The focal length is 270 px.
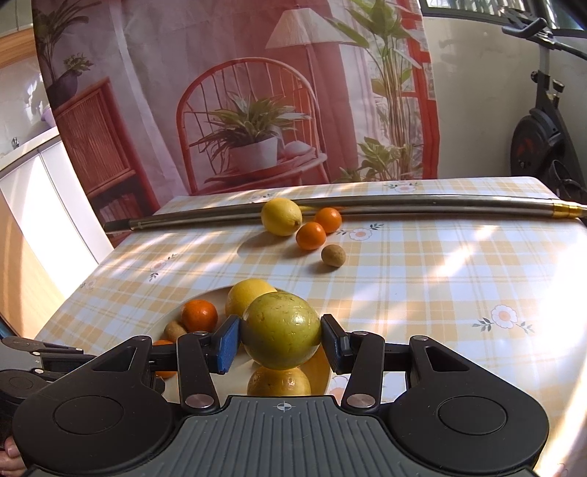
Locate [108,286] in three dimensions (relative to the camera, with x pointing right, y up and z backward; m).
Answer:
(-0.305, -0.054, -0.416)

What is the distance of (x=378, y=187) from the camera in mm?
474

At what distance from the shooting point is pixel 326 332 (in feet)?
0.400

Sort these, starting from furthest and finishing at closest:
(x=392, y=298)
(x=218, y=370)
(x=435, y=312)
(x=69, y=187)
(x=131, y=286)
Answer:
(x=69, y=187) → (x=131, y=286) → (x=392, y=298) → (x=435, y=312) → (x=218, y=370)

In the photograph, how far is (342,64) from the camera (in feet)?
2.181

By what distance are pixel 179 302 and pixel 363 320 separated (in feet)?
0.757

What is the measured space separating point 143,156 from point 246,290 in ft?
2.072

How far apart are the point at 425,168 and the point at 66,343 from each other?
46.60 inches

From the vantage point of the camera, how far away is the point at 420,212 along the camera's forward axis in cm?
36.2

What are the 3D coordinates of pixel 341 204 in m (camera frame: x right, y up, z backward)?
(0.092, 0.078, -0.402)

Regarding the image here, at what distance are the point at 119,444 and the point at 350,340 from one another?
3.45 inches

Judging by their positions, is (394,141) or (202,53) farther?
(394,141)

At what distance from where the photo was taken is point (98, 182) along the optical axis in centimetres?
64.9

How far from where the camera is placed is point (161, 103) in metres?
0.604

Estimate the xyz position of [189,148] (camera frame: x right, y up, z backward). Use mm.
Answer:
(-256, 302, -700)

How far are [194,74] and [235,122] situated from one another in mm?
185

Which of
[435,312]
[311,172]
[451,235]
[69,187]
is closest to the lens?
[435,312]

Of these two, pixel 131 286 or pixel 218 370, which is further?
pixel 131 286

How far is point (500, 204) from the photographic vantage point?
303 mm

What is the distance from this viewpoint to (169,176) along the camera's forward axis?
722mm

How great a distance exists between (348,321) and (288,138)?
0.649 m

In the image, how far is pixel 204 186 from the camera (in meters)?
0.774

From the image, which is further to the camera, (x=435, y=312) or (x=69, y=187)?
(x=69, y=187)
